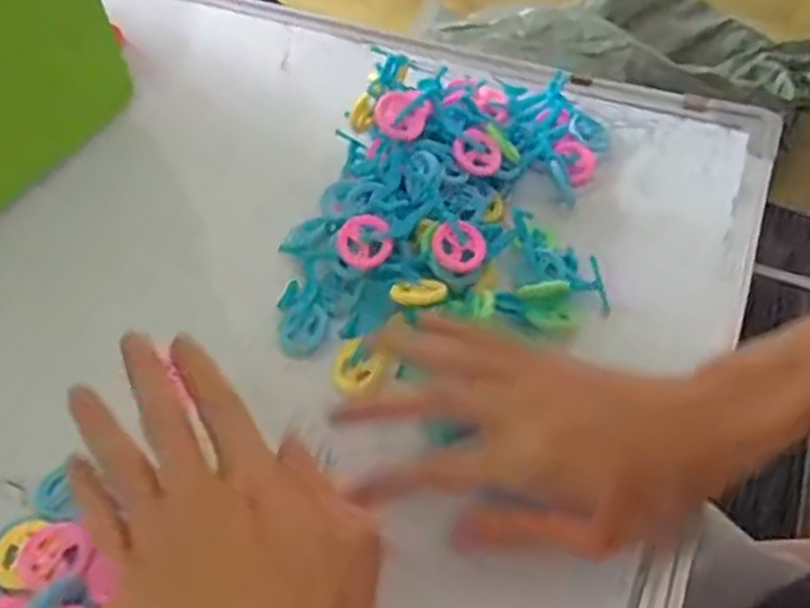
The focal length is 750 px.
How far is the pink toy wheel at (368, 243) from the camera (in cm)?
41.5
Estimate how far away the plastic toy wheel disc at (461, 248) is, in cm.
41.4
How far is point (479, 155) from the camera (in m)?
0.446
